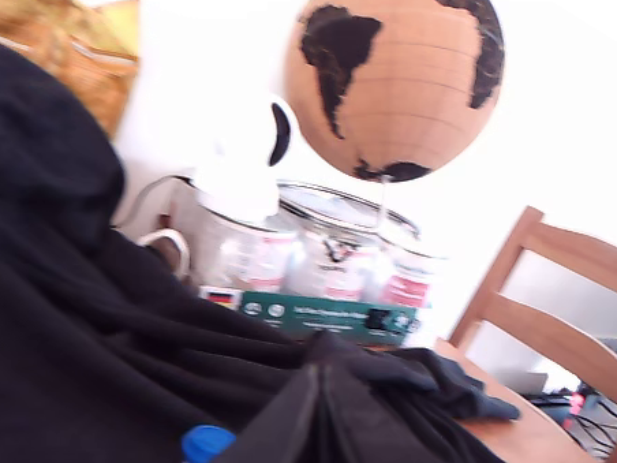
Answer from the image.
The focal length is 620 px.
(1) Depth of the spot at [171, 331] from the viewer?
A: 76.2 centimeters B: 54.1 centimeters C: 38.5 centimeters
Solution: B
(2) What's the camera depth reading for the spot at [403, 260]?
A: 153.9 centimeters B: 288.3 centimeters C: 82.2 centimeters D: 43.8 centimeters
Solution: C
(3) I'm wondering how far the spot at [403, 260] is from the spot at [187, 316].
A: 34.2 centimeters B: 69.9 centimeters
Solution: A
(4) What distance separates the spot at [58, 425] from the camera?
A: 42.8 centimeters B: 148.2 centimeters C: 79.7 centimeters
Solution: A
(5) does the spot at [441, 6] exceed 30 centimeters in distance from the camera
A: No B: Yes
Solution: B
(6) Between the spot at [230, 251] and the spot at [171, 331], what's the distance?
A: 14.6 centimeters B: 24.8 centimeters
Solution: A
